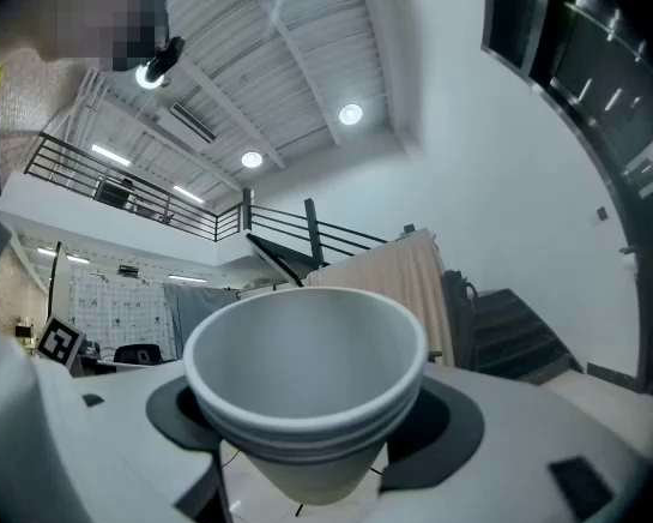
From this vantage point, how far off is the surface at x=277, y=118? 3.87 m
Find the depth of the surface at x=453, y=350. 1.33 m
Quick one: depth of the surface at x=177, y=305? 2.24 m
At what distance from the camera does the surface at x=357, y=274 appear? 2.21 m
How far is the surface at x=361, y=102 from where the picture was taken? 3.71 m
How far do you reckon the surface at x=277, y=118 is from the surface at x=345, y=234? 3.61 m
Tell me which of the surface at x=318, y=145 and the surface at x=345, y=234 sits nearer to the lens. The surface at x=345, y=234
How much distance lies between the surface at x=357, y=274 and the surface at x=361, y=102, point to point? 4.43 m
